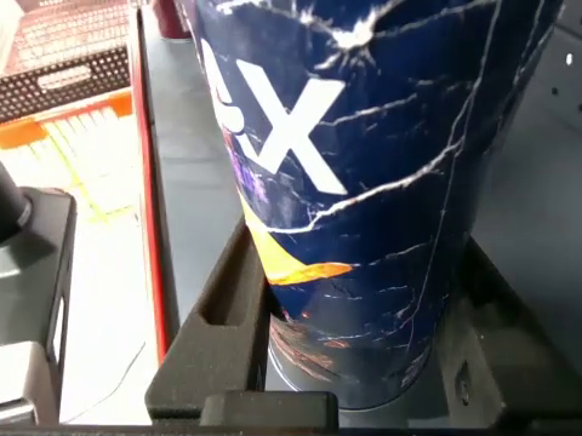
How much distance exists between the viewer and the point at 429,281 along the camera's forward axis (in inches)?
3.12

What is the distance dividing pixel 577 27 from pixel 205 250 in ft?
0.89

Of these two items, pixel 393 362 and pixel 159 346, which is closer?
pixel 393 362

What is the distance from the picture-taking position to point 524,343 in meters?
0.07

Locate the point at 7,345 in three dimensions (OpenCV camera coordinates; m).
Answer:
(-0.230, 0.105, 0.339)

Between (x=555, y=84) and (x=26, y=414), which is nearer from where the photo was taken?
(x=555, y=84)

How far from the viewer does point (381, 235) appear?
0.07m

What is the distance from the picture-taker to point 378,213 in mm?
61

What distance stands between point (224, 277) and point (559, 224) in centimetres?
21.2

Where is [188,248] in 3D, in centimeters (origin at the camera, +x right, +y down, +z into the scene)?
(-6.2, 1.9, 24.6)

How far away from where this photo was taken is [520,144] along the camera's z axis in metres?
0.26

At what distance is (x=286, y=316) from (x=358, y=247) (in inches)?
1.33

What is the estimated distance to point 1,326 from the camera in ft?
1.17

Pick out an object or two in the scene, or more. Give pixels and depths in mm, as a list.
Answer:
- orange basket (67, 73): 595 mm

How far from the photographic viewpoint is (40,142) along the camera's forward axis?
656mm

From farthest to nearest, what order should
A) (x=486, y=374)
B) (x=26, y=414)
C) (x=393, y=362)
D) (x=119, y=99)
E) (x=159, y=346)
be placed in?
1. (x=119, y=99)
2. (x=26, y=414)
3. (x=159, y=346)
4. (x=393, y=362)
5. (x=486, y=374)

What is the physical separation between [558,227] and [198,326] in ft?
0.72

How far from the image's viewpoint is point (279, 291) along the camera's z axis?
8.8 cm
